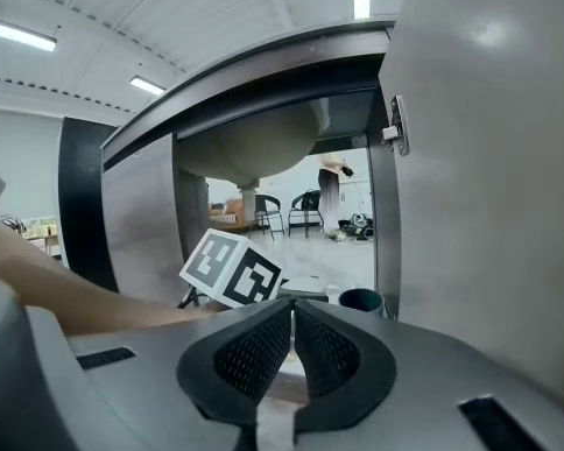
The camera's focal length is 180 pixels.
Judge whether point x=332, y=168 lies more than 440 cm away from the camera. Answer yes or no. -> no
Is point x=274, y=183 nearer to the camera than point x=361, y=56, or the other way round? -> The nearer one is point x=361, y=56.
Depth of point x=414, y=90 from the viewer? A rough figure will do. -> Depth: 10 cm.
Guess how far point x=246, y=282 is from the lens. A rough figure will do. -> Close to 17 cm.
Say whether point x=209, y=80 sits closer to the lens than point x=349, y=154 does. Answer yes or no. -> yes
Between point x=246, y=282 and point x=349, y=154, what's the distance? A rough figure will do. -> My estimate is 345 cm.
